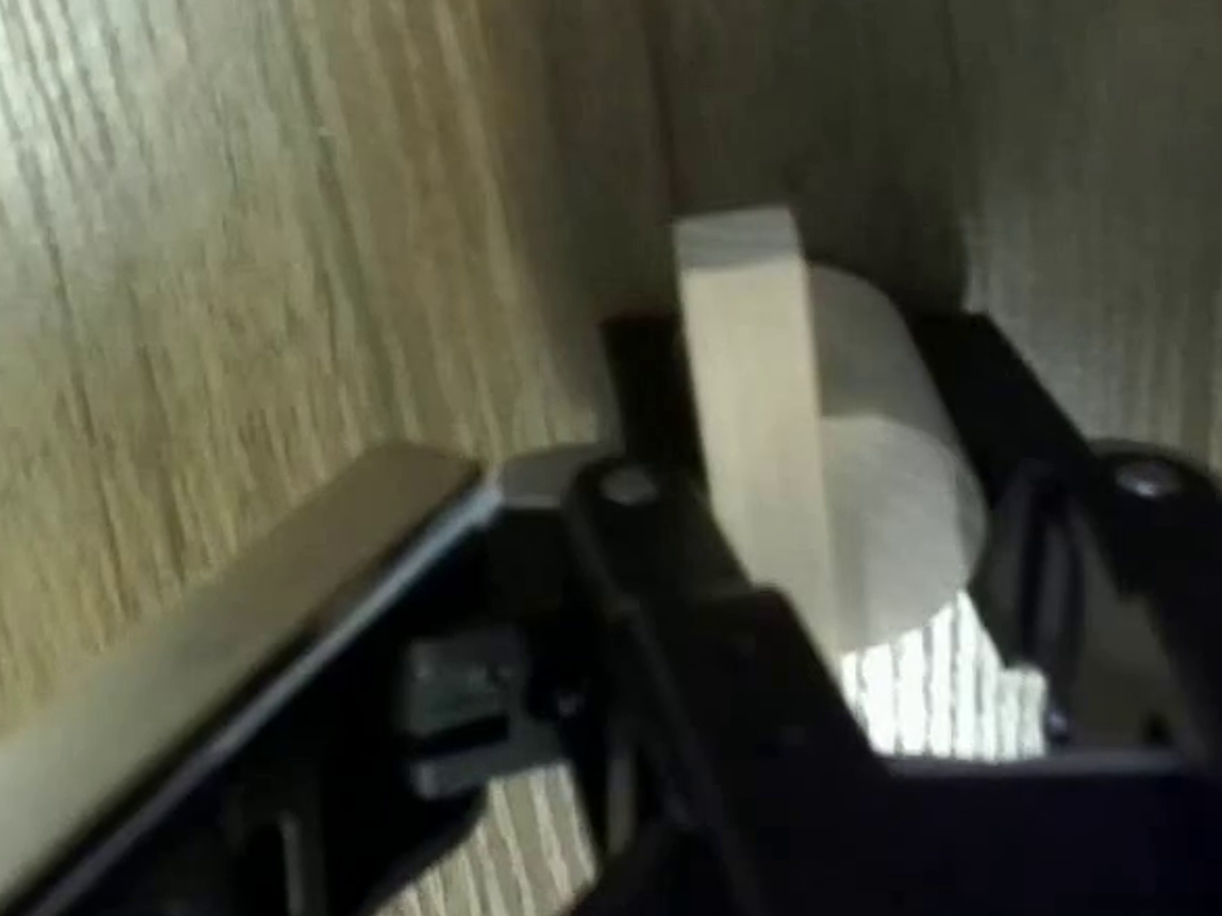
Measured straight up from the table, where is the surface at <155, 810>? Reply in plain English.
Relative to the table, the height of the surface at <155, 810> is 8.7 centimeters.
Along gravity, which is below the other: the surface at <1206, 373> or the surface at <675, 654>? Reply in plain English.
The one that's lower is the surface at <1206, 373>.
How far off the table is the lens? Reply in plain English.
The lens's height over the table is 15.5 centimeters.
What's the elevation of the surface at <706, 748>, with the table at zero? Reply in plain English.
The surface at <706, 748> is 9.0 centimeters above the table.
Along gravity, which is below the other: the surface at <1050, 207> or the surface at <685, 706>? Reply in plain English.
The one that's lower is the surface at <1050, 207>.
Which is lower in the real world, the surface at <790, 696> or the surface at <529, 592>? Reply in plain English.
Of the surface at <790, 696> and the surface at <529, 592>, the surface at <529, 592> is lower.
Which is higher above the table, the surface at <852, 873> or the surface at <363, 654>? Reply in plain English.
Of the surface at <852, 873> and the surface at <363, 654>, the surface at <852, 873> is higher.
